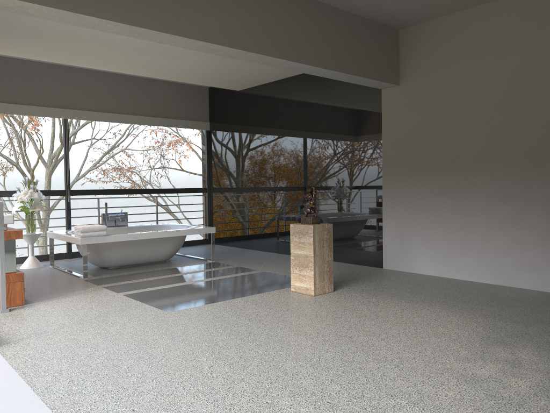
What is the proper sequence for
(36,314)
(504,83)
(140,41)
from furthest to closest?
1. (140,41)
2. (504,83)
3. (36,314)

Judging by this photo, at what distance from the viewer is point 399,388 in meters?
2.52

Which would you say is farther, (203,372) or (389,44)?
(389,44)

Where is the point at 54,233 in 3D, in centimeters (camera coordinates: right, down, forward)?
(-298, 42, 643)

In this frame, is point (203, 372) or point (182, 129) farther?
point (182, 129)

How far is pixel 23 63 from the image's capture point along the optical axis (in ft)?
22.9

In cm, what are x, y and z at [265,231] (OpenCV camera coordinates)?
(-17, 50, 797)

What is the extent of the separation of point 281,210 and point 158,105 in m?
2.94

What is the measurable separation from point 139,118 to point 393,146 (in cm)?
444

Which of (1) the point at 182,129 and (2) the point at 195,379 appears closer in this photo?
(2) the point at 195,379

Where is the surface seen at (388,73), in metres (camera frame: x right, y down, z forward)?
(1.38, -1.55, 5.77)

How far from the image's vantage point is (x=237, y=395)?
97.1 inches

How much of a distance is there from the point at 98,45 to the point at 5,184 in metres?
3.89

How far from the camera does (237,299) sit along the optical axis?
181 inches

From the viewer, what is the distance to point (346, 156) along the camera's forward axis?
21.6 ft

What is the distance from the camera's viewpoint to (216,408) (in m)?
2.32

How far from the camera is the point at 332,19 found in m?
5.09

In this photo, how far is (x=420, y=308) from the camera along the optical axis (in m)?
4.16

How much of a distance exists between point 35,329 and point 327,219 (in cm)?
420

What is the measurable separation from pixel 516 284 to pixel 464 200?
1024 mm

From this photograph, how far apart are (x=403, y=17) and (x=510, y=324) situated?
3574 millimetres

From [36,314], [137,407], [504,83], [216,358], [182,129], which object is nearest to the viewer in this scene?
[137,407]

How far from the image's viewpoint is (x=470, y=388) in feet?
8.23
